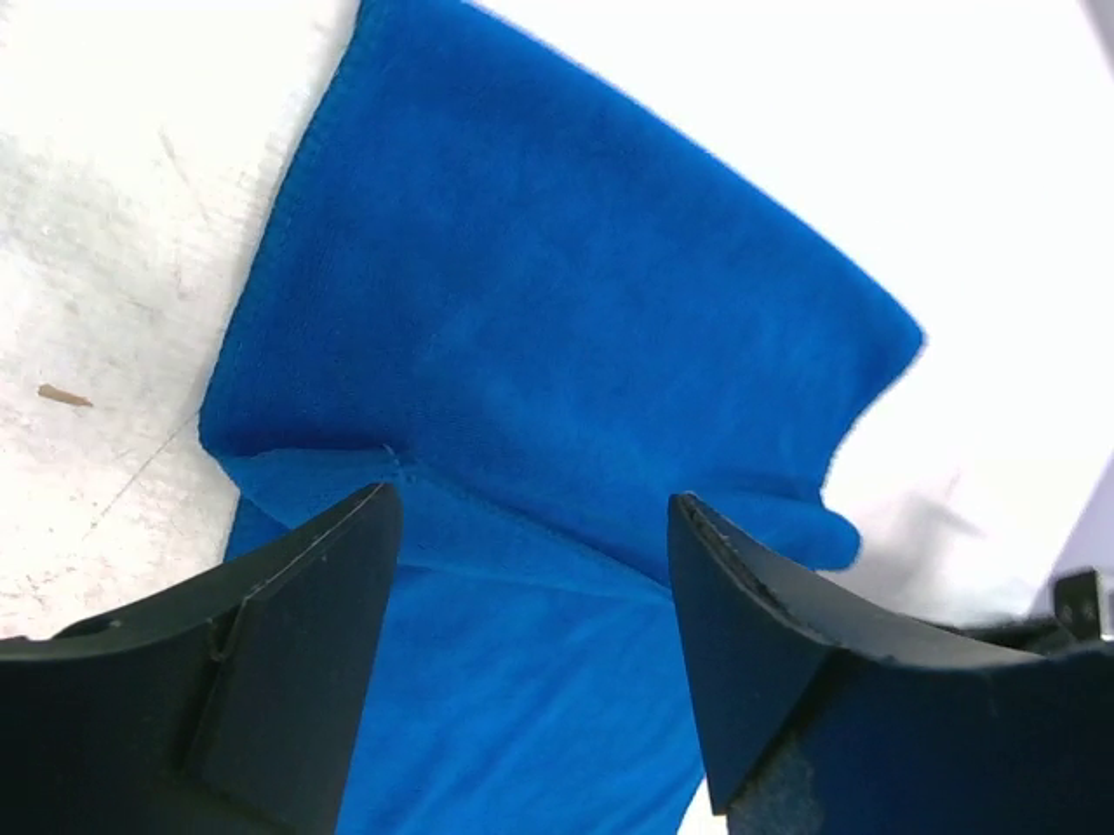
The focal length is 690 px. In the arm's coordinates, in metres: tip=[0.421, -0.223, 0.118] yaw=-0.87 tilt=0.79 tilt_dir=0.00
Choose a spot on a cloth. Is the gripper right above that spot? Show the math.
Cloth: at (519, 312)
Spot straight below the gripper: (385, 403)
Offset right in the picture ≈ 0.049 m
Offset up in the picture ≈ 0.027 m
Picture right, in the arm's axes = (cos(yaw), sin(yaw)) = (cos(-0.87), sin(-0.87)) = (0.645, -0.764)
Picture up, in the arm's axes = (-sin(yaw), cos(yaw)) = (0.764, 0.645)
Move = offset right * picture right + offset up * picture up = 0.049 * (0.645, -0.764) + 0.027 * (0.764, 0.645) = (0.052, -0.020) m
Goal = tip + move = (0.421, -0.223) + (0.052, -0.020) = (0.473, -0.243) m
Length of the move = sqrt(0.052^2 + (-0.020)^2) = 0.056 m
Lined up (within 0.02 m)? 0.056 >= 0.02, so no
